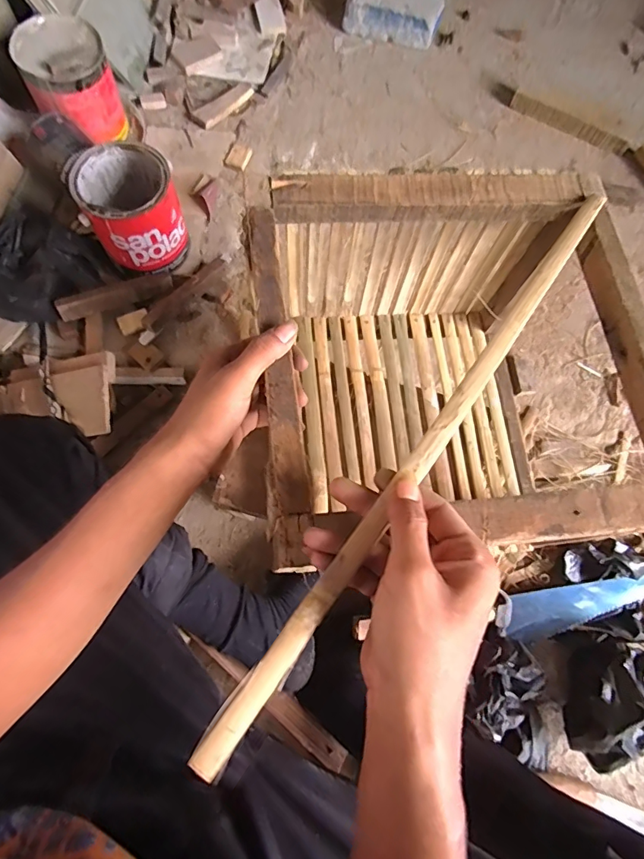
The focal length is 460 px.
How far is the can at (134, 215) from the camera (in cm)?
78.2
